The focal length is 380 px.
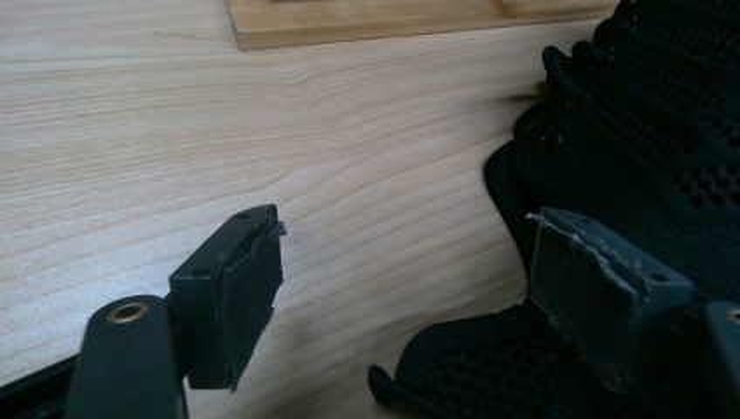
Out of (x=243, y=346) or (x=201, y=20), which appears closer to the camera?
(x=243, y=346)

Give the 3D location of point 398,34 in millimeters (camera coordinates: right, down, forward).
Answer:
(15, -96, 206)

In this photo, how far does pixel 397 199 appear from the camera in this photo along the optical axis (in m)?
0.15

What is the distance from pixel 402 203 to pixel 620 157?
0.08m

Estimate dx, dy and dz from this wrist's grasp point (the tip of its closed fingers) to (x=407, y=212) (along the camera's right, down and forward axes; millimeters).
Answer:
(5, -7, 35)

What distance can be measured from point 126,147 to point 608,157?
183 millimetres

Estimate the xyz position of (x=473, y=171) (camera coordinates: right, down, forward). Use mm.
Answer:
(45, -16, 165)

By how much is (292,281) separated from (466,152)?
0.10 m

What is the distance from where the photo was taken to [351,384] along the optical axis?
11.2 cm

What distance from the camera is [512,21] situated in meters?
0.23

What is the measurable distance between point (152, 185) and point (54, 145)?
0.04m

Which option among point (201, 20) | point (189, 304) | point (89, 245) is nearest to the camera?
point (189, 304)

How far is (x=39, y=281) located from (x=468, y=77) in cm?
19.6

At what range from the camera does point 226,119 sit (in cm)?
15.7

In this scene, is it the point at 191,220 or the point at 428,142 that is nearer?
the point at 191,220

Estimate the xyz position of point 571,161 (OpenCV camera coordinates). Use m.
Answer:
(0.078, -0.019, 0.147)

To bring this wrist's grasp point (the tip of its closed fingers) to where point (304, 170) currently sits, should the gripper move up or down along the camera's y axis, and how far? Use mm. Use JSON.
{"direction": "up", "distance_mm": 23}

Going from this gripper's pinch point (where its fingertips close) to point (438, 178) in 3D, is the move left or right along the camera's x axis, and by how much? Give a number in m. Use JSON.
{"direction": "right", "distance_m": 0.019}

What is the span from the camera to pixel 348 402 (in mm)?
110

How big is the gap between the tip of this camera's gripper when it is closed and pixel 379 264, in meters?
0.03

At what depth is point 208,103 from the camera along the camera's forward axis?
159 millimetres

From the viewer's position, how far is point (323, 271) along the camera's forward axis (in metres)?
0.13

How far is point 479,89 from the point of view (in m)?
0.20

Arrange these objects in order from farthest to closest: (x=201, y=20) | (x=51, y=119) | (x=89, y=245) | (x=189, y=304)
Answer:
(x=201, y=20)
(x=51, y=119)
(x=89, y=245)
(x=189, y=304)

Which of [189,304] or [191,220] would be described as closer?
[189,304]

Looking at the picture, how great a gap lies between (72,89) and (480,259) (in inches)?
6.89

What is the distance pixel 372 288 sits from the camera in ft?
0.42
